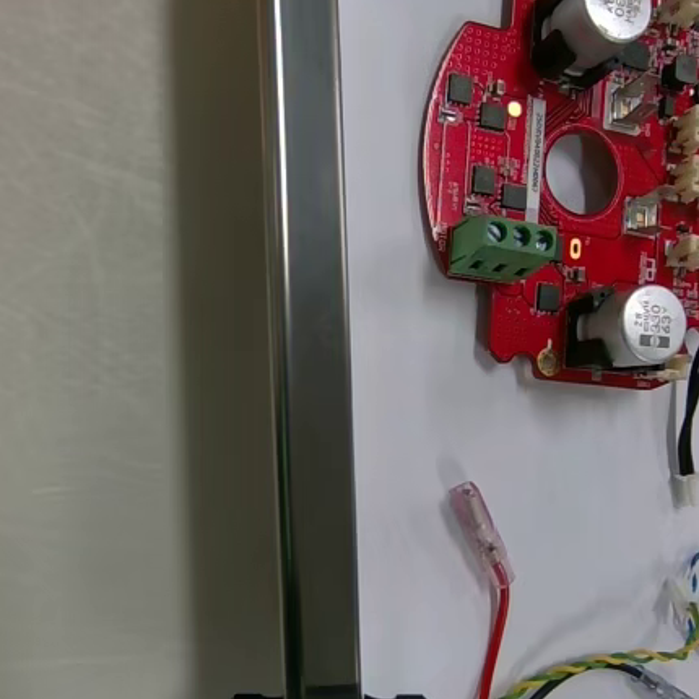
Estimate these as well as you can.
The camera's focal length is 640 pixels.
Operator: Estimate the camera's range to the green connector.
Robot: 14.4 centimeters.
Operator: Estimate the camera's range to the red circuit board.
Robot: 16.7 centimeters.
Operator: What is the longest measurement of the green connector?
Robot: 2.5 centimeters.
